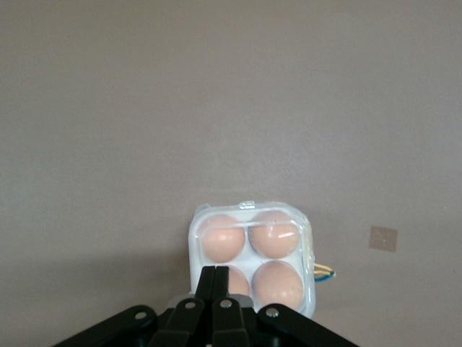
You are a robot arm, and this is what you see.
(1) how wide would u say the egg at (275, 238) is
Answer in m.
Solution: About 0.042 metres, judging by the image.
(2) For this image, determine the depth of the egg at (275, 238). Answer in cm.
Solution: 23.4 centimetres.
